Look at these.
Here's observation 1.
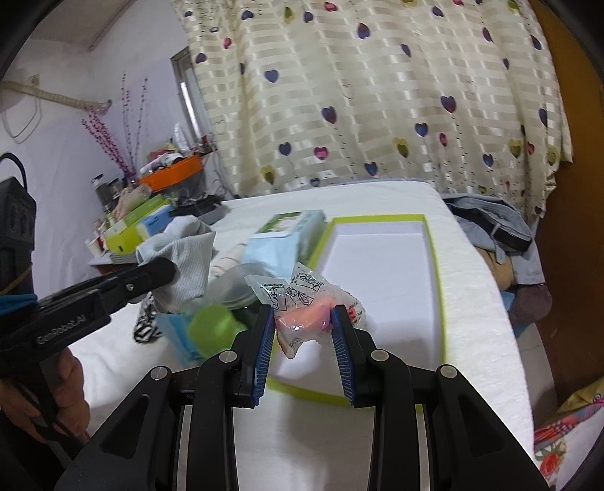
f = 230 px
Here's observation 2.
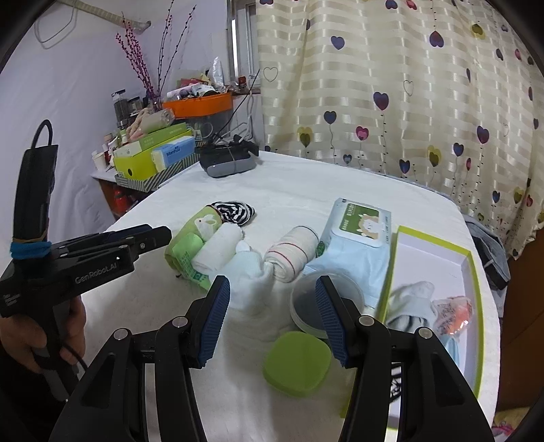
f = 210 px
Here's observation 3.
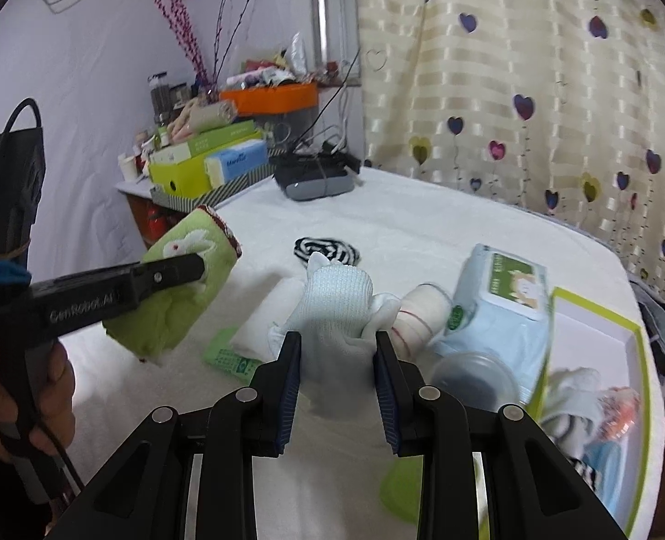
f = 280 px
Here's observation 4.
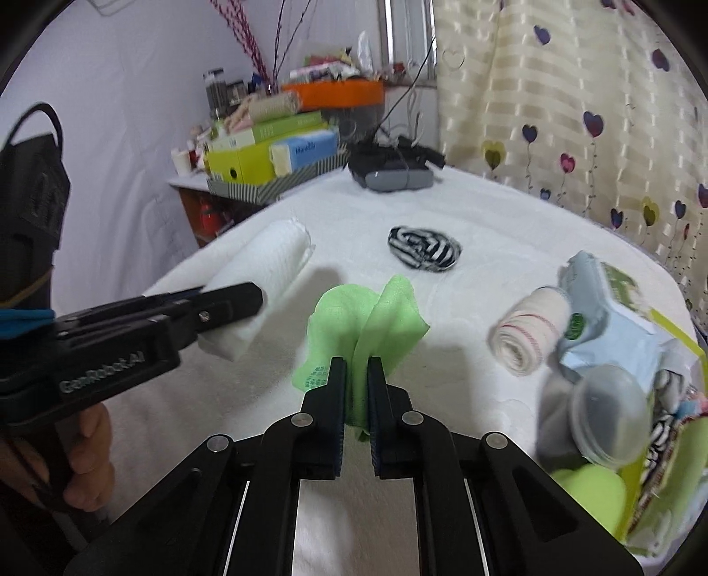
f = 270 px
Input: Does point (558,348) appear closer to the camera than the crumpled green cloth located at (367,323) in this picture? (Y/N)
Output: N
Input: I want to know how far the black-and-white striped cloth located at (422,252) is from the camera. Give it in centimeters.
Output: 26 cm
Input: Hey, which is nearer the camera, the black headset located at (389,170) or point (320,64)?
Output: The black headset located at (389,170)
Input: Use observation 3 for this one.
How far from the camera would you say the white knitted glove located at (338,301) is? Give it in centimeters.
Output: 12 cm
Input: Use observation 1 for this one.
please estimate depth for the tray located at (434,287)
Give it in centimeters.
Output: 22 cm
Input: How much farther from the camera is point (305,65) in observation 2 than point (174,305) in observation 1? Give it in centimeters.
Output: 37 cm
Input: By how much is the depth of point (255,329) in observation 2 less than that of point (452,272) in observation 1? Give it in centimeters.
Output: 4 cm
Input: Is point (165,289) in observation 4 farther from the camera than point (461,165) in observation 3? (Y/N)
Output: N
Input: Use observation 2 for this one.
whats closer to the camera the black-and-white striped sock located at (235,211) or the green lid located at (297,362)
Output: The green lid
